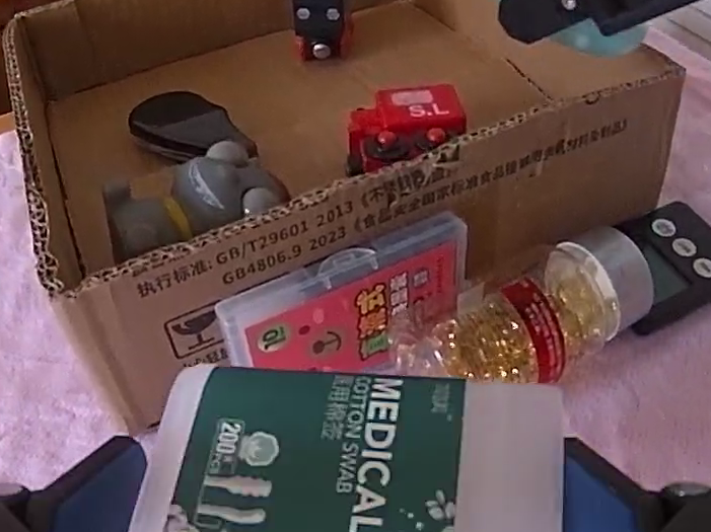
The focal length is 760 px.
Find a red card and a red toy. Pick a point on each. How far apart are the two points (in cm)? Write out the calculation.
Red card: pixel (347, 289), depth ≈ 24.3 cm
Red toy: pixel (405, 122), depth ≈ 31.4 cm
Offset across the image ≈ 7.3 cm
Depth offset = 31.4 - 24.3 = 7.1 cm
Distance = √(offset across the image² + depth offset²) = √(7.3² + 7.1²) = 10.2 cm
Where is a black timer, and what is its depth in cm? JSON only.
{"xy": [687, 248], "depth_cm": 30.2}
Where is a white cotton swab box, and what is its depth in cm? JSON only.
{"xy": [347, 502], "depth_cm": 13.3}
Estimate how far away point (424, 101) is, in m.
0.33
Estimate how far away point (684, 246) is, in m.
0.30
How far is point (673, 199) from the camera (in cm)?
33.9
